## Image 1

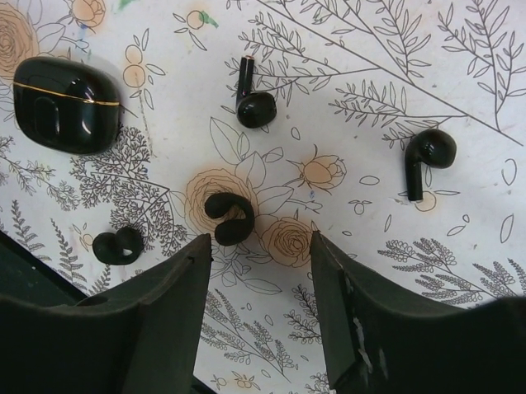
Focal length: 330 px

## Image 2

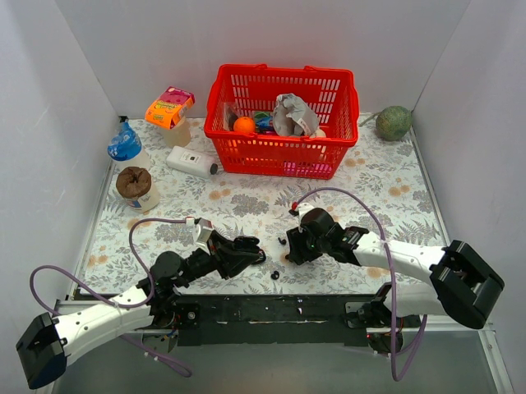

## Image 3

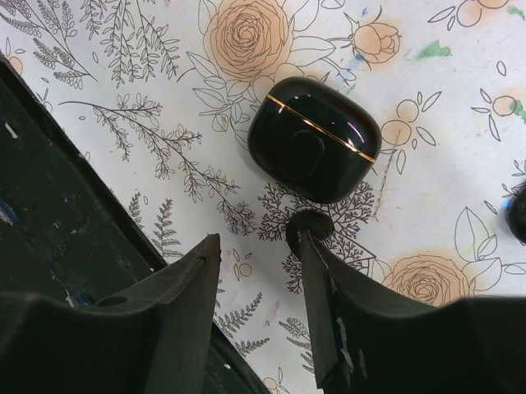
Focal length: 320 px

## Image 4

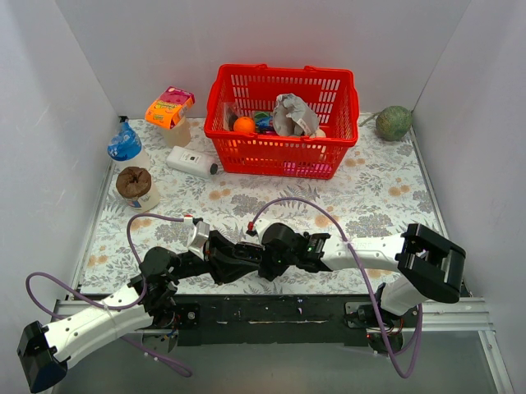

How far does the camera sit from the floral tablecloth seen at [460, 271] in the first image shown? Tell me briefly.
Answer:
Maybe 146 mm.
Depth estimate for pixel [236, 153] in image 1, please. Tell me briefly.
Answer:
It's roughly 159 mm from the lens.
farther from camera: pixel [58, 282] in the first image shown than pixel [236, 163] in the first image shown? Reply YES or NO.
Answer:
YES.
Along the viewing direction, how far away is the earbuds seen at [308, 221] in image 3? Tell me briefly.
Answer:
Roughly 155 mm from the viewpoint.
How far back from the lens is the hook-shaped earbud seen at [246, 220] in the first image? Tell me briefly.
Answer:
Around 161 mm.
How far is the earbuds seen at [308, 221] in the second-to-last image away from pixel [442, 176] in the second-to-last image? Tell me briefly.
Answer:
Estimated: 62 mm.
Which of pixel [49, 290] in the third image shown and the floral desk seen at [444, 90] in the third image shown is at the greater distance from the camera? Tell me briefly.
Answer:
The farther one is pixel [49, 290] in the third image shown.
